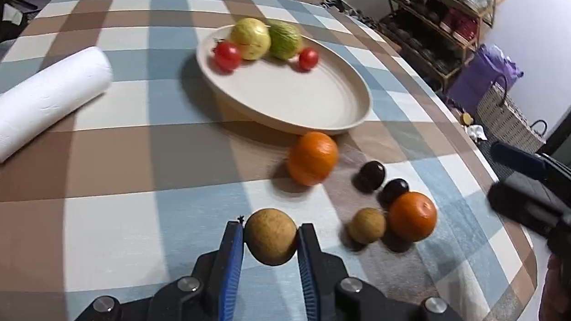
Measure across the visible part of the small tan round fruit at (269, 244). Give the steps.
True span ≈ 2.5 cm
Edges: (269, 265), (271, 208)
Span in pixels = √((271 − 269)² + (265 − 208)²) = 57 px
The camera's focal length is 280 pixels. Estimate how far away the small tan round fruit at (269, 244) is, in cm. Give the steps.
Depth = focal length × true span / span in pixels = 280 × 2.5 / 57 = 12.3 cm
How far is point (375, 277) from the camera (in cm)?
18.5
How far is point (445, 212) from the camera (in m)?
0.258
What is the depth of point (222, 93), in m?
0.230
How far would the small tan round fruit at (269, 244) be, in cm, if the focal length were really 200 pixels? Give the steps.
Depth = focal length × true span / span in pixels = 200 × 2.5 / 57 = 8.8 cm
